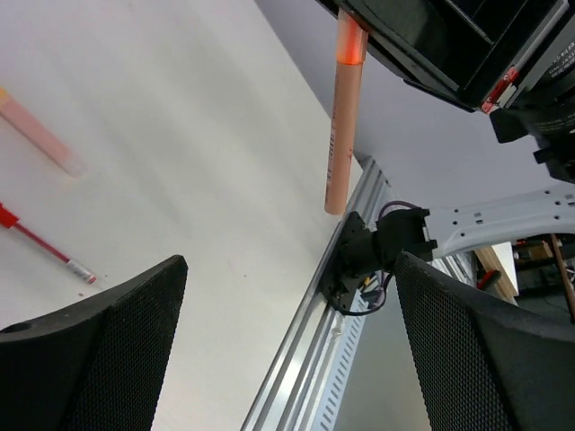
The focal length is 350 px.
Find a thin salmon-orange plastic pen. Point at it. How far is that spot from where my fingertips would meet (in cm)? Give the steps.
Where the fingertips would meet: pixel (288, 261), depth ~ 14.9 cm
Thin salmon-orange plastic pen: pixel (352, 36), depth ~ 13.7 cm
Ahead = object depth - fingertip depth = 13.7 - 14.9 = -1.2 cm
Right of the fingertips ~ 2.5 cm
Down from the fingertips ~ -8.9 cm
Total distance = sqrt(ahead**2 + right**2 + down**2) = sqrt((-1.2)**2 + 2.5**2 + (-8.9)**2) = 9.3 cm
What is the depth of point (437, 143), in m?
0.739
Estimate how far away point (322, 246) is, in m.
0.558
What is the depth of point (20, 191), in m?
0.276
